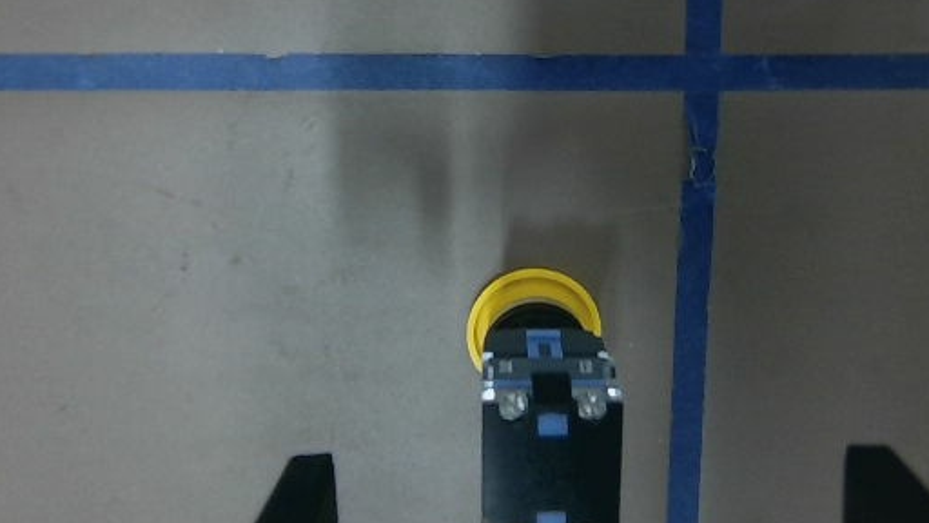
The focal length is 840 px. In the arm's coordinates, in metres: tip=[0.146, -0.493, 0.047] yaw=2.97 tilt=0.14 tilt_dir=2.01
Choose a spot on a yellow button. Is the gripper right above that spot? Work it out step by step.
Yellow button: at (552, 427)
Spot straight below the gripper: (583, 468)
Offset right in the image ≈ -0.006 m
Offset up in the image ≈ 0.010 m
Image right, in the arm's axes = (cos(yaw), sin(yaw)) = (cos(2.97), sin(2.97)) = (-0.985, 0.171)
Image up, in the arm's axes = (-sin(yaw), cos(yaw)) = (-0.171, -0.985)
Move = offset right · image right + offset up · image up = -0.006 · (-0.985, 0.171) + 0.010 · (-0.171, -0.985) = (0.004, -0.011) m
Target = tip + move = (0.146, -0.493) + (0.004, -0.011) = (0.150, -0.504) m
Length of the move = √(0.004² + (-0.011)²) = 0.012 m
Lined up (within 0.02 m)? 0.012 < 0.02, so yes
